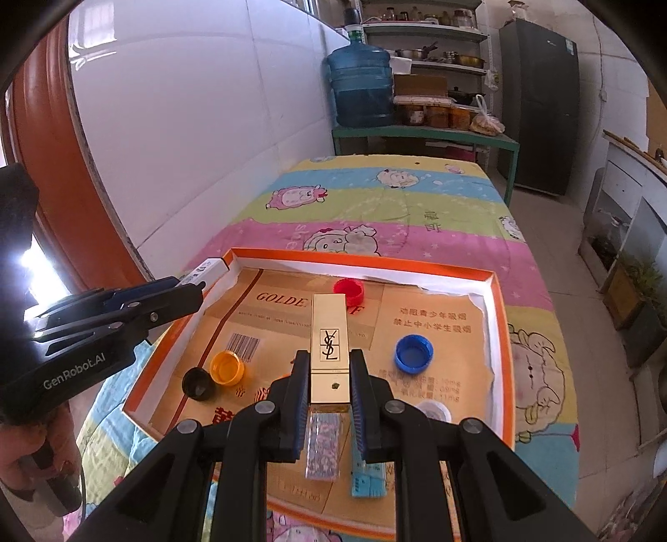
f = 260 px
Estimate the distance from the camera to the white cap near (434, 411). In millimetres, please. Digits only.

156

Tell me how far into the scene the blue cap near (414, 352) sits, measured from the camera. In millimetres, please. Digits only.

195

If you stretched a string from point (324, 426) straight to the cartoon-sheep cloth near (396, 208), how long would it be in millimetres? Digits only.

334

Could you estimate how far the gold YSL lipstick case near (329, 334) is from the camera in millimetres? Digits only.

121

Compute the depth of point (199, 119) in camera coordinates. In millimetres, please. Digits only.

315

